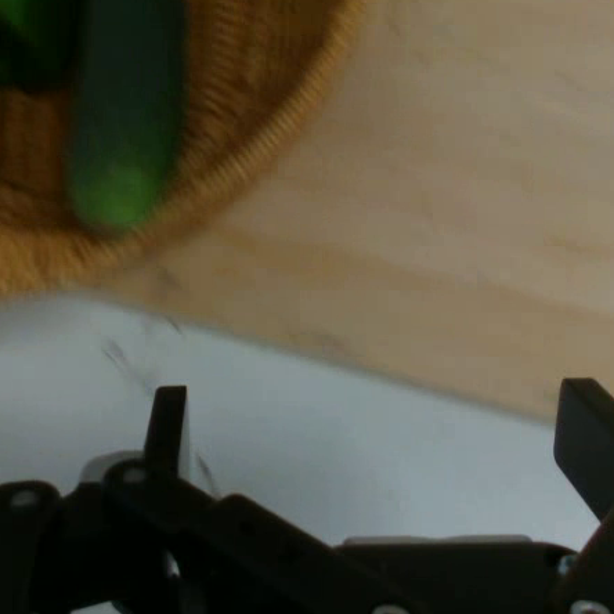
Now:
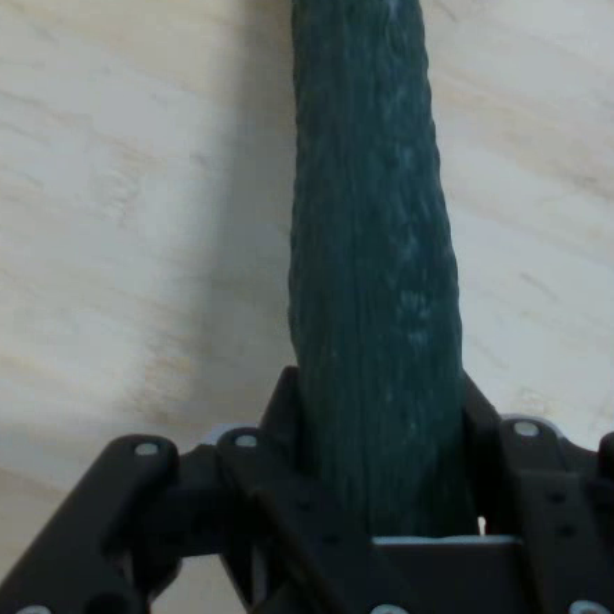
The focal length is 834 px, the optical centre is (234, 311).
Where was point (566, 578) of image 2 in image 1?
on the gripper
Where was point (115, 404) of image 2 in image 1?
out of view
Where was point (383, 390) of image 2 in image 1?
out of view
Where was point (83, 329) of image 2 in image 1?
out of view
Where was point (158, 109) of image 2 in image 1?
out of view
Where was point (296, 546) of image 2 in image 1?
on the gripper
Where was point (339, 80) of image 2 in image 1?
out of view
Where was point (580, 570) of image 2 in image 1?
on the gripper
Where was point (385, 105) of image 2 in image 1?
out of view
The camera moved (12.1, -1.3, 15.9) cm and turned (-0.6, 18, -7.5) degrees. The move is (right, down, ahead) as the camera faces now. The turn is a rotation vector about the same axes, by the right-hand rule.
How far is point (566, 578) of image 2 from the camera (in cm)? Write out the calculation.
In image 1: it moves with the camera, so can't triangulate
Estimated depth ≈ 10.0 cm
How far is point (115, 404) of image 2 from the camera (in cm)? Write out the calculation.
In image 1: out of view, so can't triangulate
Estimated depth ≈ 21.3 cm
